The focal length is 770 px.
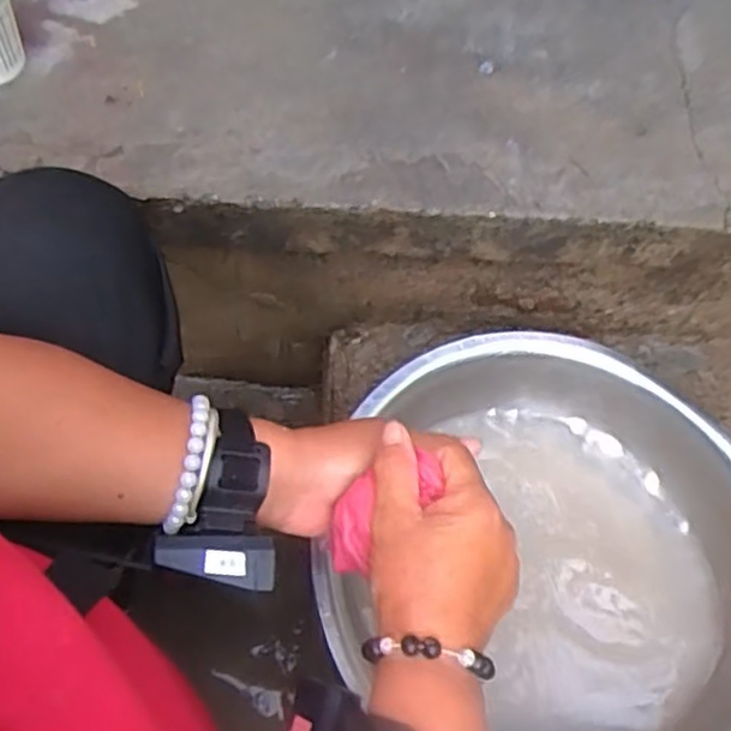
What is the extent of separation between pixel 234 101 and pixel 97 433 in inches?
13.45

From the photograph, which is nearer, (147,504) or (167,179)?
(147,504)

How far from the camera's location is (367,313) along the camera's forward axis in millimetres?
769

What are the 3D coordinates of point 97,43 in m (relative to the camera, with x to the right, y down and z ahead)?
(-0.235, -0.283, 0.652)

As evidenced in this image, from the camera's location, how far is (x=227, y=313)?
2.581 feet

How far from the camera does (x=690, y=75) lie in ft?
2.182

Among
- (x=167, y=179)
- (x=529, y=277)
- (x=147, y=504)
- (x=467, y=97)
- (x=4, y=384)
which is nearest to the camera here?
(x=4, y=384)

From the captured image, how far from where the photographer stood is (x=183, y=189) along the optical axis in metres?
0.585

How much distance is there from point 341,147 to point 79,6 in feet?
0.931

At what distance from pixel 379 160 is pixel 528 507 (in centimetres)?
32.5

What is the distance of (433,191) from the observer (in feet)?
1.974

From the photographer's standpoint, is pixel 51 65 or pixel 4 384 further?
pixel 51 65

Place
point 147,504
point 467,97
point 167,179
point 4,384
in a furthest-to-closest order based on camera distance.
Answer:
point 467,97, point 167,179, point 147,504, point 4,384

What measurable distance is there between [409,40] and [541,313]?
0.289 m

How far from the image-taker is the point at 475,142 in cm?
62.5

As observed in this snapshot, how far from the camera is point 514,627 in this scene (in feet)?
2.110

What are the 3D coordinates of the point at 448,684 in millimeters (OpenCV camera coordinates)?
(38, 149, 369)

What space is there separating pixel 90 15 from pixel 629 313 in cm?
57.6

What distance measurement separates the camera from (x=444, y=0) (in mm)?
688

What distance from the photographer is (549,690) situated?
2.050 feet

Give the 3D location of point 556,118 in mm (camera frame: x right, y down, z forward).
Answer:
(155, -203, 637)

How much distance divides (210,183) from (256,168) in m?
0.039
